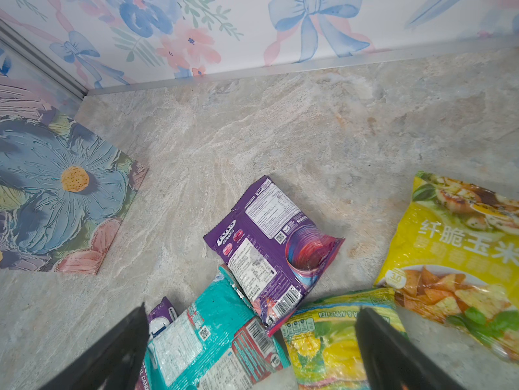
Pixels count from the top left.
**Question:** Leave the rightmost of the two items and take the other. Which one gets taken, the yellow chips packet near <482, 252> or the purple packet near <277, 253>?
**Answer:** The purple packet.

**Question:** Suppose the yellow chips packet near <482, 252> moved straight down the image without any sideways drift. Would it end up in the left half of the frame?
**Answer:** No.

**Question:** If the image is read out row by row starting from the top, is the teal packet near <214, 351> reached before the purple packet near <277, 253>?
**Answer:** No.

